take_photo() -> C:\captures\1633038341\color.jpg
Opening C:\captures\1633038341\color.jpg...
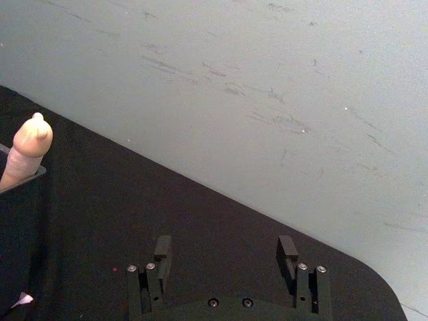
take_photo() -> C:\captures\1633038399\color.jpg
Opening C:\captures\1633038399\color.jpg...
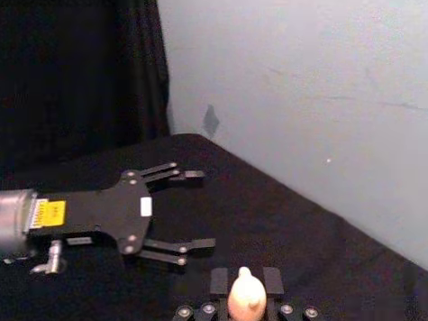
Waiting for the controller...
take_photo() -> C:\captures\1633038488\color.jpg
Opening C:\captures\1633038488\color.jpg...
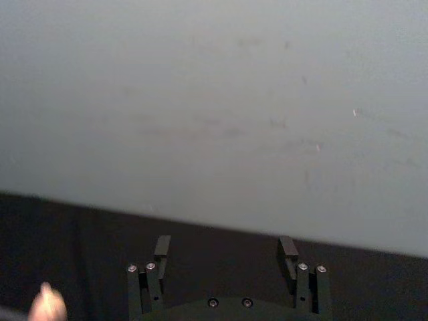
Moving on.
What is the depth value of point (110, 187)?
0.473 meters.
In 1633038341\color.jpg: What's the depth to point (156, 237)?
0.316 meters.
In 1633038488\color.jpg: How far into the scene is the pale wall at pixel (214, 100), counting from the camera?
0.365 meters.
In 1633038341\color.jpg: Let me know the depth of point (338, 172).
0.392 meters.
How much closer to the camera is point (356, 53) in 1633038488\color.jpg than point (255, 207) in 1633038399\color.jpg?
0.232 meters.
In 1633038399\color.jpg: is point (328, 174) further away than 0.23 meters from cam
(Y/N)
Y.
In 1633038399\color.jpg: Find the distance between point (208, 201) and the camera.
0.563 meters.
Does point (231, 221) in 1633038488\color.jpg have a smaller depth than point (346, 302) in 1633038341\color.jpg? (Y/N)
N.
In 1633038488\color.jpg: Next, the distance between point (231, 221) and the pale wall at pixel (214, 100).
0.203 meters.
